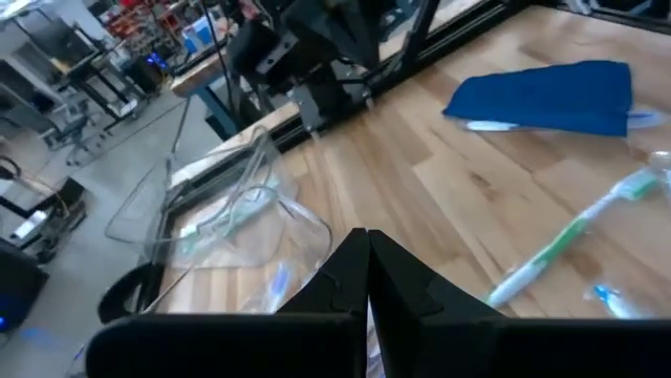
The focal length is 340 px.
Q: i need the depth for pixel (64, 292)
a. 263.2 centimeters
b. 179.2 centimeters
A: a
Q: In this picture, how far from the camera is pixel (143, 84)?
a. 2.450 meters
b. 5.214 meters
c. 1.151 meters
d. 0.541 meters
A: b
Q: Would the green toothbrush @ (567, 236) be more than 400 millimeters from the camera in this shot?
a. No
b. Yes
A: a
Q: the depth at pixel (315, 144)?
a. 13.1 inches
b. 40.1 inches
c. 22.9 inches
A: c
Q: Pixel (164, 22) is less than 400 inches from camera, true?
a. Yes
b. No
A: a
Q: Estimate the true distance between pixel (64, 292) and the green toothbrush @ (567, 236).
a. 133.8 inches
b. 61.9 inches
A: a
